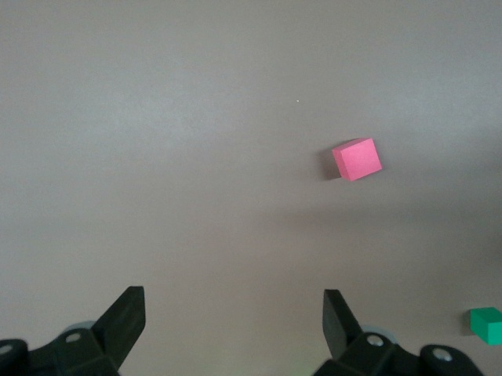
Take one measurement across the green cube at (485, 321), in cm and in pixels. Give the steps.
Real size ≈ 6.6 cm
Opposite edges: (485, 308), (485, 341)
Apparent size = 341 − 308 = 33 px
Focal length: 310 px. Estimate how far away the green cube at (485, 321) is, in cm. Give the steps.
Depth = focal length × real size / apparent size = 310 × 6.6 / 33 = 62.0 cm
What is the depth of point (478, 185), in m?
0.60
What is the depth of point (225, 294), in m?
0.65
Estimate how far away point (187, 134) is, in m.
0.59
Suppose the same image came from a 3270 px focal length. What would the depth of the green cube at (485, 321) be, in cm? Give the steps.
Depth = focal length × real size / apparent size = 3270 × 6.6 / 33 = 654.0 cm
